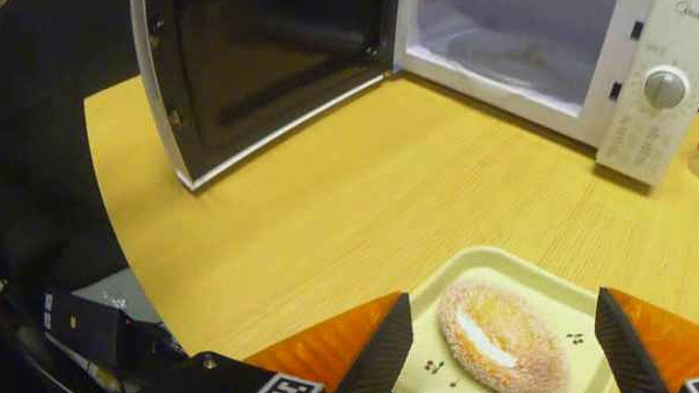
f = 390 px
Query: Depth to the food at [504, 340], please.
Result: It's 211mm away.
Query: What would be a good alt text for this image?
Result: Gripper over a pastry on a pale tray near an open microwave.
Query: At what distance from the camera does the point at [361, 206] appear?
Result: 349mm from the camera.
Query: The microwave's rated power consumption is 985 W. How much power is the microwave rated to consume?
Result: 985 W
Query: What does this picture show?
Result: A robot gripper with orange-and-black fingers is poised over a tray holding a sugary-looking bread roll, in front of an open microwave on a wooden surface.
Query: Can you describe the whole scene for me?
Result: A white microwave with its door wide open sits on a yellowish wood-grain surface. In the foreground, a pale tray with small printed decorations holds a bread-like item with a white streak and a yellow patch on top. Orange-and-black gripper fingers reach in from the bottom edge, and the area to the left is dark.
